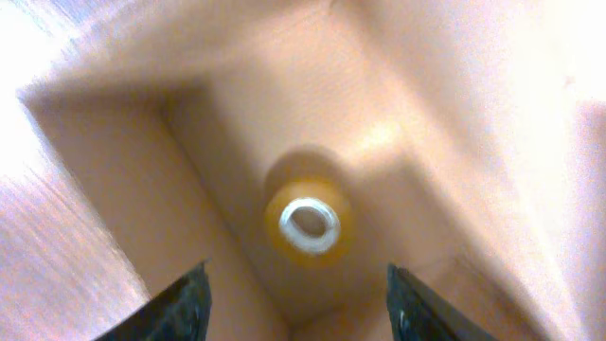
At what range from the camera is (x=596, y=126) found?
7.44 inches

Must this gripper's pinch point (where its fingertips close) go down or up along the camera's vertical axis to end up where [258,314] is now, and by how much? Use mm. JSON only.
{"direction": "down", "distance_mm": 57}

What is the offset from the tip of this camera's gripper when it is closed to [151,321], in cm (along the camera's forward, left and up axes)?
(-3.4, 3.0, 0.4)

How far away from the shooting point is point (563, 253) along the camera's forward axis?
0.204 m

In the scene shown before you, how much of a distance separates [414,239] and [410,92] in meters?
0.097

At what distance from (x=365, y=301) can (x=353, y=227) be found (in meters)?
0.055

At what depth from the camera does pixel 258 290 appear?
0.678 feet

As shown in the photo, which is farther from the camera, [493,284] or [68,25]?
[493,284]

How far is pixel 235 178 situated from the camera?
205 mm

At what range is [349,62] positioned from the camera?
0.188 m

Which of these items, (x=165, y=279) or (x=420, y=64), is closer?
(x=165, y=279)

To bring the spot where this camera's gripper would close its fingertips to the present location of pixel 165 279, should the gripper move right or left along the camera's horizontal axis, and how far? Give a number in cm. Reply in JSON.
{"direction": "left", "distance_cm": 5.7}

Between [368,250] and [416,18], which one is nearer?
[416,18]

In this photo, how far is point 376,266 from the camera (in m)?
0.213

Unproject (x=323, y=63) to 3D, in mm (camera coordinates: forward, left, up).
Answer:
(189, -14, 65)

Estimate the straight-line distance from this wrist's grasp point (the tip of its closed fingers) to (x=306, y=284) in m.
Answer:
0.131

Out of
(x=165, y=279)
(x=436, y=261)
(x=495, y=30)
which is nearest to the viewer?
(x=165, y=279)

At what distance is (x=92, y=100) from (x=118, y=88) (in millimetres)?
20

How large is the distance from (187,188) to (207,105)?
0.054 m

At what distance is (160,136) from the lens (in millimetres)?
181

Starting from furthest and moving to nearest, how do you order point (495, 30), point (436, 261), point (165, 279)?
point (436, 261) > point (495, 30) > point (165, 279)

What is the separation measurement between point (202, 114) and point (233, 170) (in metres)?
0.042

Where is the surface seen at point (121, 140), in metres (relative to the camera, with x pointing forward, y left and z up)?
(0.144, 0.084, 0.014)

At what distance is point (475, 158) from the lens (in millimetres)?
196

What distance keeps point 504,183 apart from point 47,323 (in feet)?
1.130

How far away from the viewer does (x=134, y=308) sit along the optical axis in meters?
0.227

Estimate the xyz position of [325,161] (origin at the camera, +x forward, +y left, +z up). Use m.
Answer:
(0.201, -0.016, 0.005)
